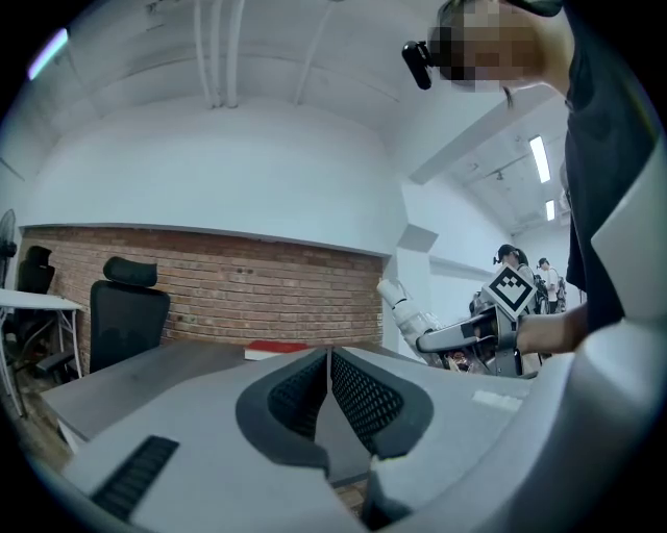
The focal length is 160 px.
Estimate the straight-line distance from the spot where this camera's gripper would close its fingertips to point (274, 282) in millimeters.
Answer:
1047

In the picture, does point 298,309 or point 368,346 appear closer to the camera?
point 368,346

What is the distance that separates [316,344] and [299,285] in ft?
1.471

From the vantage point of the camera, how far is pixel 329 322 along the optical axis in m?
1.149

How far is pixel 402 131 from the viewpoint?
52.60 inches

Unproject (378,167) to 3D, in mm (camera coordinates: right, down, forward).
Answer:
(492, -1076, 1503)

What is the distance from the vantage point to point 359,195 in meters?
1.310

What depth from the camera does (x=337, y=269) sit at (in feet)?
4.118

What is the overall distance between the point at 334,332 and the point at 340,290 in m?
0.326

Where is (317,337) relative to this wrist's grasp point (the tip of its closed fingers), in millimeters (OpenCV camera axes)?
(-125, 474, 982)

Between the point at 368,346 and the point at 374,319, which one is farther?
the point at 374,319

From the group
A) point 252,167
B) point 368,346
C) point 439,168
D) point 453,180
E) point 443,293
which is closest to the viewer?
point 368,346

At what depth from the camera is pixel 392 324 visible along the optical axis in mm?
1203

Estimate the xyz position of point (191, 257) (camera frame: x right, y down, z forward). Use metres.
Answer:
(-0.996, -0.060, 0.882)

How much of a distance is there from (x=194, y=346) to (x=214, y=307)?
0.326 m

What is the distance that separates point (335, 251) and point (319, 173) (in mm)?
685

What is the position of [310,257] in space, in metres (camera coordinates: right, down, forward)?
(-0.179, -0.066, 1.193)

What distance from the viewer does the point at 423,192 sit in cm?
134.9

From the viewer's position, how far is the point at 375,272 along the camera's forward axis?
1384mm

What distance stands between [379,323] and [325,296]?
552 mm

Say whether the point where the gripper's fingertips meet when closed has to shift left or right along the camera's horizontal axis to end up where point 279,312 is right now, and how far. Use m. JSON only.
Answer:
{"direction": "left", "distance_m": 0.379}

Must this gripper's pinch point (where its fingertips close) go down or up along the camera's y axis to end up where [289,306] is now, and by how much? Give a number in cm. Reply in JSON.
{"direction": "down", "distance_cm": 23.3}

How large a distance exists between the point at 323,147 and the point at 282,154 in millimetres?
424

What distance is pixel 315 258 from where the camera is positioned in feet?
3.960

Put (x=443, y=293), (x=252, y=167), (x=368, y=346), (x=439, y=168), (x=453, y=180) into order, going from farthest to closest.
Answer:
(x=453, y=180) → (x=443, y=293) → (x=439, y=168) → (x=252, y=167) → (x=368, y=346)

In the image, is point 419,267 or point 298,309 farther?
point 419,267

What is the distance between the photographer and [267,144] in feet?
3.641
